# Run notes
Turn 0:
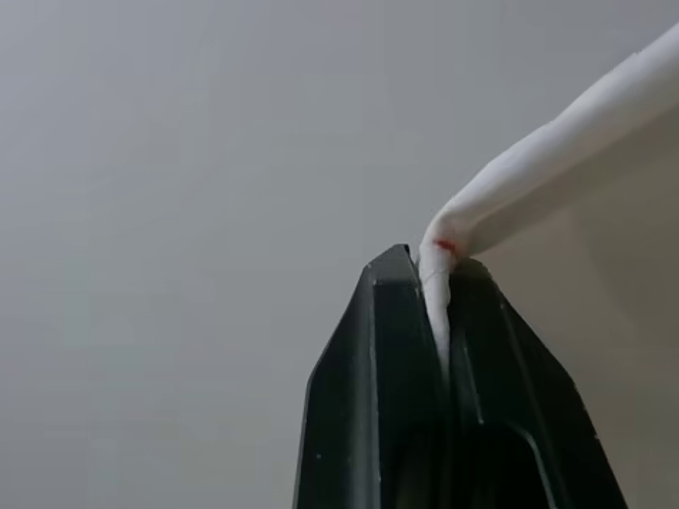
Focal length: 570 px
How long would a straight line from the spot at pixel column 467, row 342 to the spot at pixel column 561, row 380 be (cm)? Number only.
1.2
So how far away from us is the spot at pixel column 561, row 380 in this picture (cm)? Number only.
6.5
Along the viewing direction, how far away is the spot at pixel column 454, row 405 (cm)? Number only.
6.4
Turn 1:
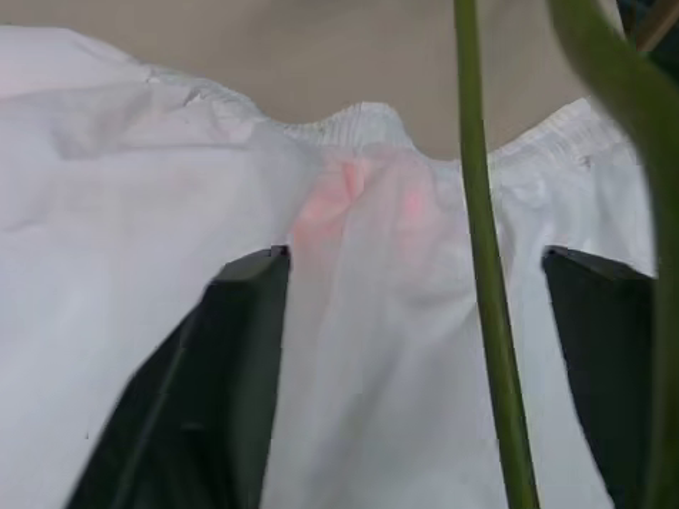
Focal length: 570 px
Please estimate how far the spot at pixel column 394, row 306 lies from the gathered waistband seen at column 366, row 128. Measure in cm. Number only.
6.3
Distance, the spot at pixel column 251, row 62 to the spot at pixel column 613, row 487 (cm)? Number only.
22.6
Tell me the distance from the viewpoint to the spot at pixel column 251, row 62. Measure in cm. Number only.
25.5
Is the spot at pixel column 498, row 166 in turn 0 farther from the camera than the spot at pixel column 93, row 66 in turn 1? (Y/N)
N.
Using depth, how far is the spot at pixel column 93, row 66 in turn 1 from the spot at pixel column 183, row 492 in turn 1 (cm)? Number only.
15.5
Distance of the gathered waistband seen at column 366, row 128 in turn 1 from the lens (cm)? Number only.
20.0
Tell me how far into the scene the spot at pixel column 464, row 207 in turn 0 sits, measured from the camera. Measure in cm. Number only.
7.7
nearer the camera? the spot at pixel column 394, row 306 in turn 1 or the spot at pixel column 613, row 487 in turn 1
spot at pixel column 613, row 487 in turn 1
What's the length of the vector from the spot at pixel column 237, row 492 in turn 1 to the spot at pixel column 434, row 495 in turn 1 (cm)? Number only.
11.5
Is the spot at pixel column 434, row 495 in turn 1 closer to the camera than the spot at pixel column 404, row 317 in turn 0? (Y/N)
N.
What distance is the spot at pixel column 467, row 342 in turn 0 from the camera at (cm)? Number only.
6.8
